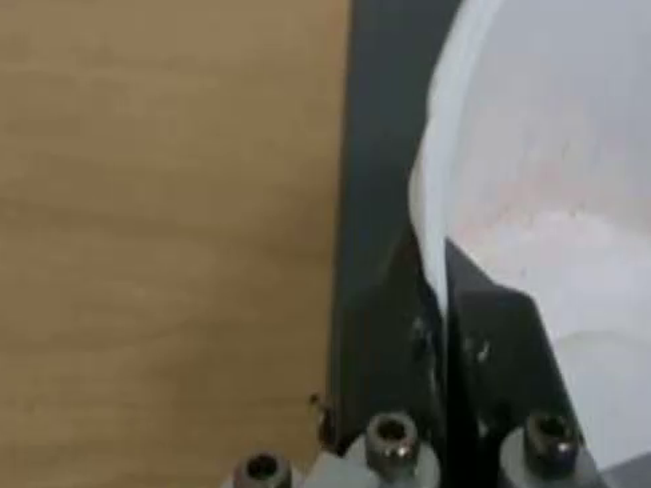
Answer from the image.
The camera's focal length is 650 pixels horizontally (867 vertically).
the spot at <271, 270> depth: 28.4 centimetres.
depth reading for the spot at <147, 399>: 25.7 centimetres.
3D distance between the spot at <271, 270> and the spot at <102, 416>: 8.1 centimetres.
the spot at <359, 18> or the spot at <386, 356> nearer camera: The spot at <386, 356>.
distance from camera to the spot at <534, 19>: 20.1 centimetres.
